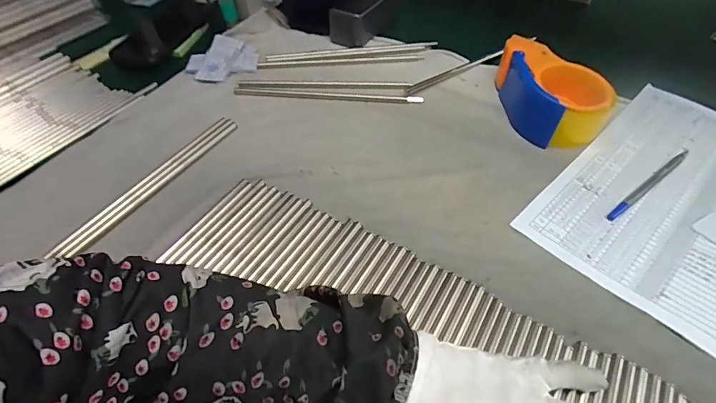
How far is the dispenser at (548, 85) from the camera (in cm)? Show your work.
Endpoints: (497, 69), (604, 126)
Real span ≈ 13.5 cm
Span in pixels = √((604 − 497)² + (126 − 69)²) = 121 px
Focal length ≈ 410 px
Distance from the camera = focal length × real span ÷ span in pixels = 410 × 13.5 ÷ 121 = 45.7 cm
